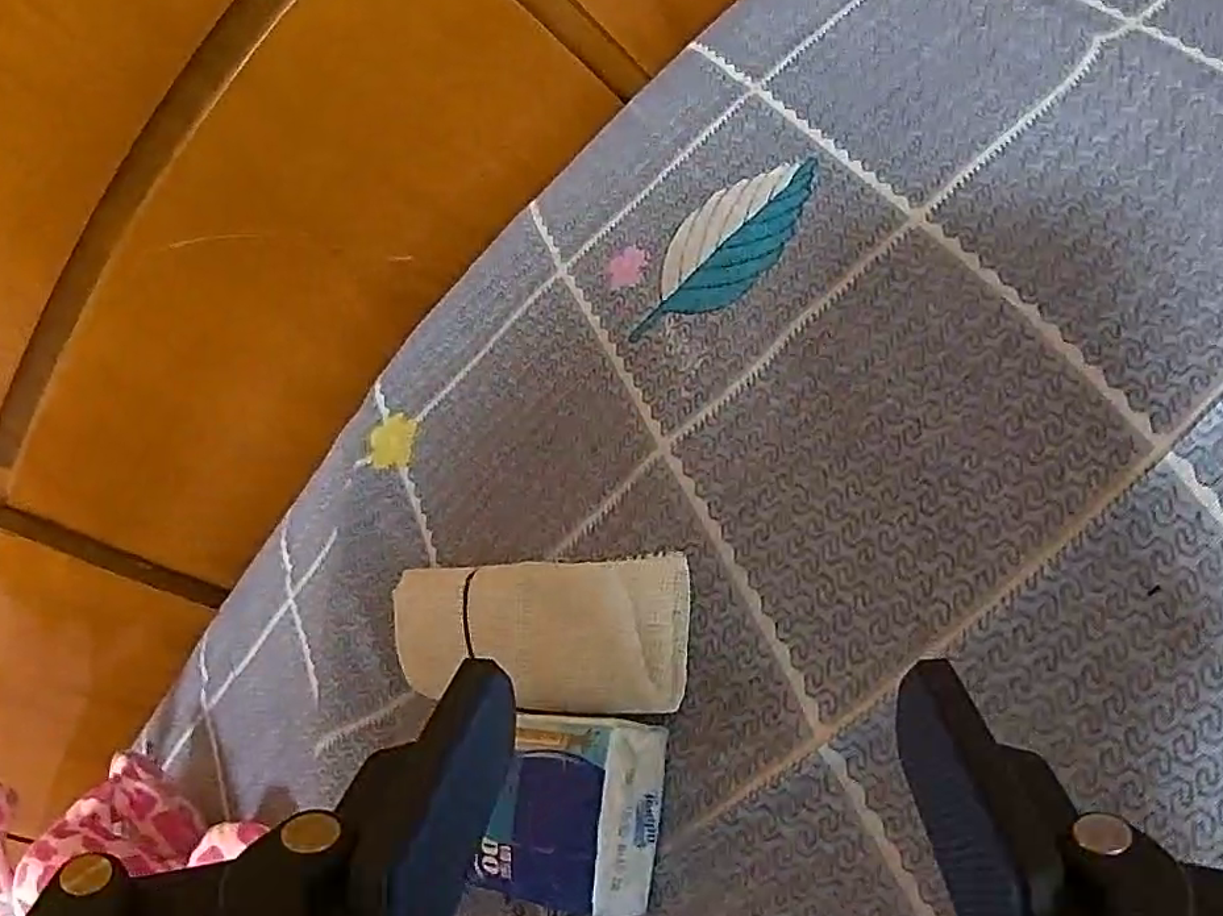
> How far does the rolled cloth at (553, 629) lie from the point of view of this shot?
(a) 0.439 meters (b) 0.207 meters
b
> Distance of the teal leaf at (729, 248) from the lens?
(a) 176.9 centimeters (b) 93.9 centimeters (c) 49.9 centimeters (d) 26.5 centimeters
d
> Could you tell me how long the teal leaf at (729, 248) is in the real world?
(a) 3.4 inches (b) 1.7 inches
a
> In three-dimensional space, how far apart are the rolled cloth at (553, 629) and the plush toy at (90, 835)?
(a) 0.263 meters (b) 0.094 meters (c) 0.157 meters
a
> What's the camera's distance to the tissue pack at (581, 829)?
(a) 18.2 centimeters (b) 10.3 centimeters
a
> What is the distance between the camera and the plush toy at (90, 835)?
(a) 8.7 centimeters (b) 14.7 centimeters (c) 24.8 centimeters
c
